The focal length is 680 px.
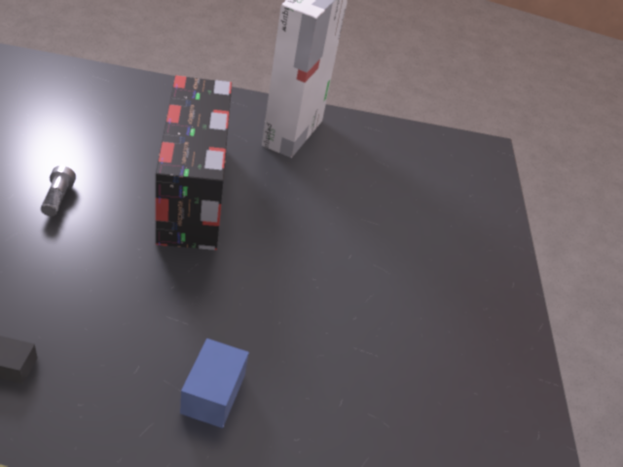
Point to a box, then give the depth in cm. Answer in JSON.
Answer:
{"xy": [193, 163], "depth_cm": 61.6}

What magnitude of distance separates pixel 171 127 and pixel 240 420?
281 mm

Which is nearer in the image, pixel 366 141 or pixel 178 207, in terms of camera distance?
pixel 178 207

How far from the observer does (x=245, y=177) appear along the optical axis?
0.755 meters

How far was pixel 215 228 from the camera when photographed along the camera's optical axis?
64.9cm

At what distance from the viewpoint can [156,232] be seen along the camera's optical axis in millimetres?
650

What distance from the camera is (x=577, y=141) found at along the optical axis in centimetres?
247.5

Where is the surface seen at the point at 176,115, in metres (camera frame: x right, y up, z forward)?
(-0.131, 0.115, 0.663)

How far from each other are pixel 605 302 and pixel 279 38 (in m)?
1.540

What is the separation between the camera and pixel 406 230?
737 mm

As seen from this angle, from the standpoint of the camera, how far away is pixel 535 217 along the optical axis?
212.8cm

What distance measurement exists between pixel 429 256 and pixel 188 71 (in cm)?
186.0

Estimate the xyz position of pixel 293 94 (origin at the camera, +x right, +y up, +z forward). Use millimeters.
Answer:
(-19, 150, 735)

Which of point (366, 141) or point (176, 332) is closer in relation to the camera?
point (176, 332)

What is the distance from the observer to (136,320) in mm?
597

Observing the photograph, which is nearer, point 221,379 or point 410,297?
point 221,379

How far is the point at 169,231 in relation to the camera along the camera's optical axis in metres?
0.650

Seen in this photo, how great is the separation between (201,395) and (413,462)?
0.582 ft
